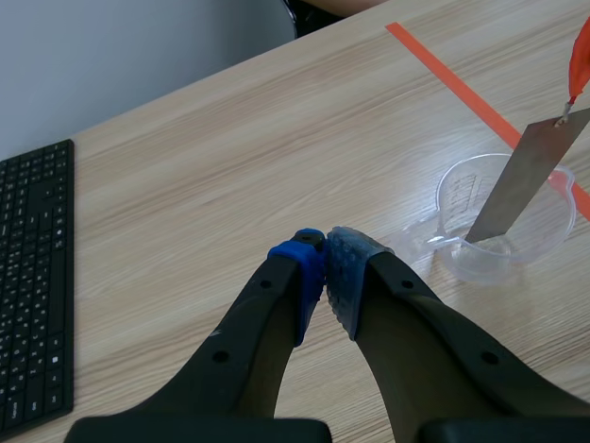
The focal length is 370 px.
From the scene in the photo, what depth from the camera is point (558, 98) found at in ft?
1.393

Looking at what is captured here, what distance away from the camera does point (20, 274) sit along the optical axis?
44.0cm

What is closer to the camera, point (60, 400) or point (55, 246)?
point (60, 400)

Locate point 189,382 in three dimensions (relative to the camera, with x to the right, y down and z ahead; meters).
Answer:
(-0.018, 0.028, 0.064)

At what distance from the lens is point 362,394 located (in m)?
0.302

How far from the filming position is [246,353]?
7.0 centimetres

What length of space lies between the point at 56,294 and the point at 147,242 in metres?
0.113

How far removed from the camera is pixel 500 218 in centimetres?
31.2

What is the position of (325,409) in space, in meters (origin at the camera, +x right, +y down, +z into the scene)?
(0.025, 0.155, 0.302)

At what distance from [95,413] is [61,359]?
6.8cm

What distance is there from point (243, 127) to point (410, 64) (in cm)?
24.6

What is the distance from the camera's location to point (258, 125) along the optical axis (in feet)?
1.675

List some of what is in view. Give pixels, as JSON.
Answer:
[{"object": "metal plate", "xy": [520, 178]}, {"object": "clear cup", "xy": [482, 263]}]

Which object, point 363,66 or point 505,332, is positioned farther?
point 363,66

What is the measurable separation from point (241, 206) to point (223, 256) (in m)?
0.067

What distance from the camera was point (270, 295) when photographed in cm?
9.1

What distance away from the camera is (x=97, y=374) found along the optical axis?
363mm

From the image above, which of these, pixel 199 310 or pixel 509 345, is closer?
pixel 509 345
